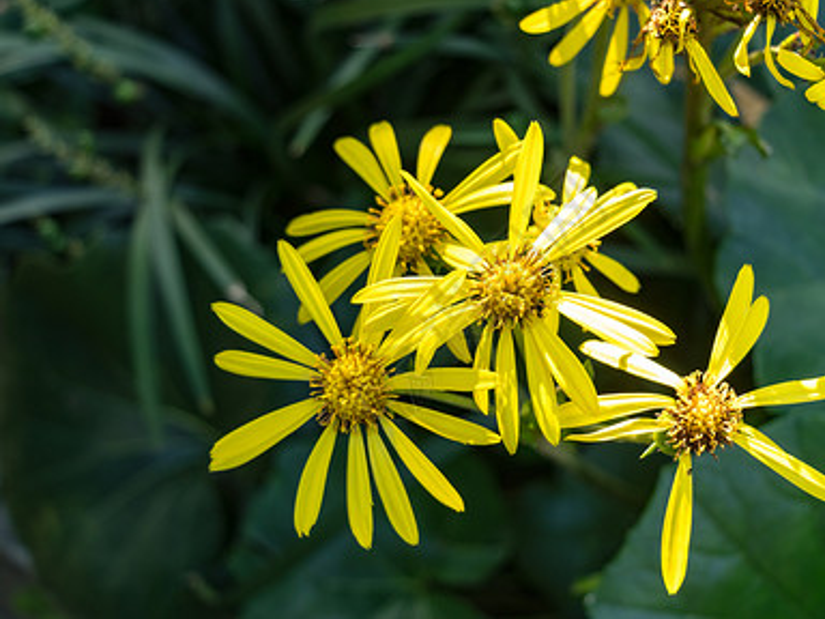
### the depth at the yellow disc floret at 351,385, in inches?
Depth: 10.2 in.

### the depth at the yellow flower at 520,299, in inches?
Depth: 9.9 in.

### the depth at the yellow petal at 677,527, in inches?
Depth: 9.8 in.

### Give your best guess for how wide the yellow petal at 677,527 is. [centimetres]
0.5 cm, roughly.

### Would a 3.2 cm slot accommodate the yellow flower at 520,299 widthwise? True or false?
false

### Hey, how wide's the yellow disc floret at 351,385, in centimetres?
I'd put it at 1.5 cm.

